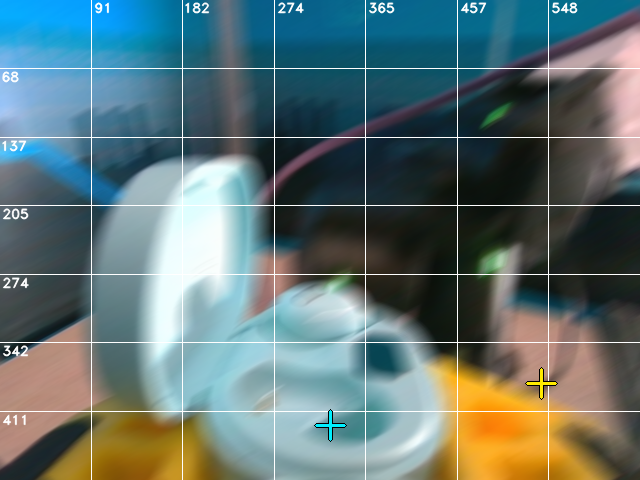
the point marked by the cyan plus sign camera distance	6 cm
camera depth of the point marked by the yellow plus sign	47 cm
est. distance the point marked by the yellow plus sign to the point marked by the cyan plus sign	51 cm
